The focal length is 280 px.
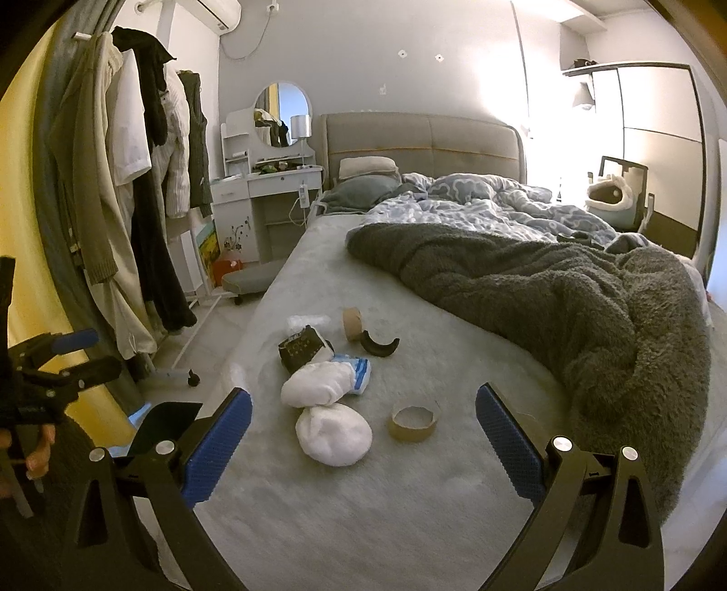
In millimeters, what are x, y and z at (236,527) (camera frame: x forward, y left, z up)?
(155, 103, -179)

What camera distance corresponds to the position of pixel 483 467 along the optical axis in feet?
0.660

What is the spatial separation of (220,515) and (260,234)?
1.857 meters

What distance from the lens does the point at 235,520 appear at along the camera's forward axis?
0.161 meters

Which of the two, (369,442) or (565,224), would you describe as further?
(565,224)

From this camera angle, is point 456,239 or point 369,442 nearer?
point 369,442

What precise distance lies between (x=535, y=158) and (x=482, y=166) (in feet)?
1.941

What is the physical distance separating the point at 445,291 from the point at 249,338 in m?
0.322

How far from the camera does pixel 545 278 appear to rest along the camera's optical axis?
31.2 centimetres

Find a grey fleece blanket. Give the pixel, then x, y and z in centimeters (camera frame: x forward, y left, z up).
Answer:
(568, 291), at (25.6, -23.5, 1.7)

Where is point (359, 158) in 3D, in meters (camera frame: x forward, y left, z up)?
(1.521, 0.023, 0.890)

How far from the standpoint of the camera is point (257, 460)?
0.720ft

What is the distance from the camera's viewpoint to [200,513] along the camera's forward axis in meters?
0.163

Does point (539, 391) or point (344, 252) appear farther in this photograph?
point (344, 252)

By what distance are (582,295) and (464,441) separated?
19.3 centimetres

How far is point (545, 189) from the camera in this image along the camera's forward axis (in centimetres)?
142.6

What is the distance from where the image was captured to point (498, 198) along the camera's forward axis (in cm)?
142.5

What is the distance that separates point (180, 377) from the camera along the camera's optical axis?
2.910 ft

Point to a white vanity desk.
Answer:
[268,182]
